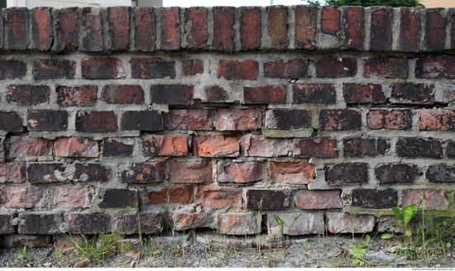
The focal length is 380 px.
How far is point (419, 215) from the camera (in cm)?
124.3
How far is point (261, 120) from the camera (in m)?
1.24
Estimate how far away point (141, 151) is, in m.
1.24
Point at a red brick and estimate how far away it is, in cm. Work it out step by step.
Pixel: (215, 145)
Endpoints: (191, 145), (238, 146)
Apparent size = sqrt((238 - 191)**2 + (146 - 145)**2) = 47 px
Real size ~ 15.5 cm
Depth = focal length * real size / apparent size = 380 * 15.5 / 47 = 125.3 cm
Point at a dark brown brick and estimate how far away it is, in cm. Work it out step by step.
Pixel: (347, 173)
Endpoints: (325, 173), (367, 173)
Apparent size = 367 - 325 = 42 px
Real size ~ 13.8 cm
Depth = focal length * real size / apparent size = 380 * 13.8 / 42 = 124.9 cm
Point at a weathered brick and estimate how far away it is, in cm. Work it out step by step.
Pixel: (318, 199)
Endpoints: (295, 199), (341, 199)
Apparent size = 341 - 295 = 46 px
Real size ~ 15.0 cm
Depth = focal length * real size / apparent size = 380 * 15.0 / 46 = 123.9 cm
